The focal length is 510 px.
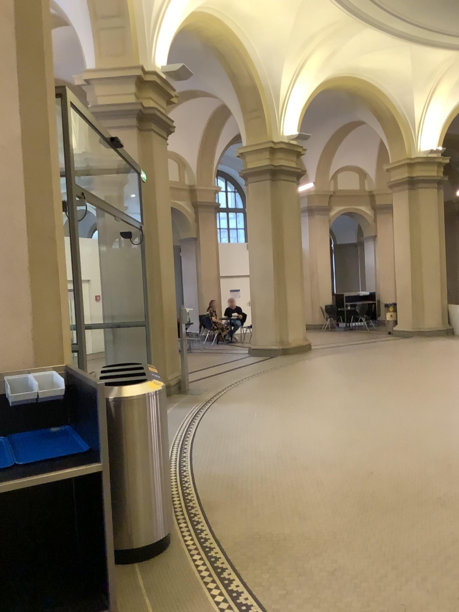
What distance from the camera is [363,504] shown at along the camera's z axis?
3502 millimetres

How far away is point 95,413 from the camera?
87.6 inches

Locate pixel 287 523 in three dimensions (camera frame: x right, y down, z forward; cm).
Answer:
(37, 142, 328)

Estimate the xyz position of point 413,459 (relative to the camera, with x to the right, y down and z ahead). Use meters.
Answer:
(1.56, 1.32, 4.30)

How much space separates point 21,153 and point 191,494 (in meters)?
2.61

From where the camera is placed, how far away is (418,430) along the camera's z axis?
4980mm

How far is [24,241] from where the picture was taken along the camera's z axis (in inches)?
111

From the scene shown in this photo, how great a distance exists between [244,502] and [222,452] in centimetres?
107

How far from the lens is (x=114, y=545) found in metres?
2.93

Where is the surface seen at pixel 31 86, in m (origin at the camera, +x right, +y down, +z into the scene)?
(-1.17, -1.28, 2.96)

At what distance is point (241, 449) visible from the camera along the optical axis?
474 centimetres

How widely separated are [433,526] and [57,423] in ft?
7.76

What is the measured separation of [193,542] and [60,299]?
1.71 m

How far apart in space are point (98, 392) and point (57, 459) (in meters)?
0.33

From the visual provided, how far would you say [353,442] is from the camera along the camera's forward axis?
4.77 m

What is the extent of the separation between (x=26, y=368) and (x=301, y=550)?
6.25 feet

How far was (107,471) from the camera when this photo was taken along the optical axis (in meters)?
2.23

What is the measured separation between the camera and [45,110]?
3.05 metres
